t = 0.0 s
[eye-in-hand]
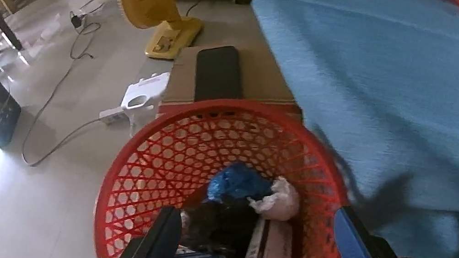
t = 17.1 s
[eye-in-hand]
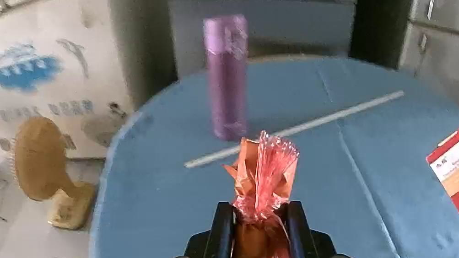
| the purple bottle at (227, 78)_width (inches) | 2.3 |
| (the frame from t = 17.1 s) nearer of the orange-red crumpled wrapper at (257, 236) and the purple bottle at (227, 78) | orange-red crumpled wrapper |
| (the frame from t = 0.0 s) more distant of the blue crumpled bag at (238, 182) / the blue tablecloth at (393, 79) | blue crumpled bag |
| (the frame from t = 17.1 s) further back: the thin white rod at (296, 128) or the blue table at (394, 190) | thin white rod |
